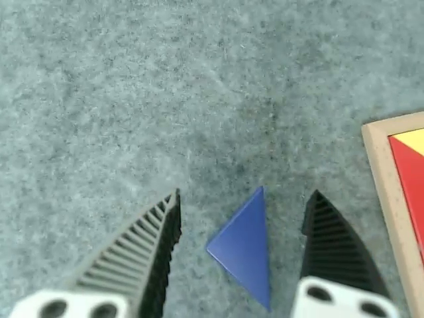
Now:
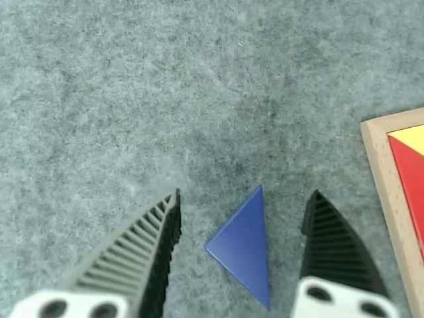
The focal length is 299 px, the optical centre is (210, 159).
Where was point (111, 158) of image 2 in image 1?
[113, 157]
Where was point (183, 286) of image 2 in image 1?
[184, 287]
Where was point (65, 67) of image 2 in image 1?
[68, 66]
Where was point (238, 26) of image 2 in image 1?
[240, 28]
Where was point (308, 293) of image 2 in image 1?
on the gripper
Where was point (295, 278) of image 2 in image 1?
[296, 280]
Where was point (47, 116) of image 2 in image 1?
[49, 115]
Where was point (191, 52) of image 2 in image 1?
[193, 53]
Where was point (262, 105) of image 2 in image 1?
[264, 107]
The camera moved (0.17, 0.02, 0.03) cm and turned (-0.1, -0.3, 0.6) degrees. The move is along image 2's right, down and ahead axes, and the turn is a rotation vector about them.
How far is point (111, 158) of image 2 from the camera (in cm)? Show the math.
Same point in image 1: (113, 157)
Lens distortion: small
Without the rotation = (113, 157) rotated by (0.1, 0.3, -0.6) degrees = (115, 157)
Disparity in x = 115 - 111 = 4 px, too small to triangulate
Estimated depth ~ 17.7 cm
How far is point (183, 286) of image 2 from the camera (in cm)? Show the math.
Same point in image 1: (184, 287)
Lens distortion: small
Without the rotation = (184, 287) rotated by (0.1, 0.3, -0.6) degrees = (187, 287)
Disparity in x = 187 - 183 = 4 px, too small to triangulate
Estimated depth ~ 17.0 cm
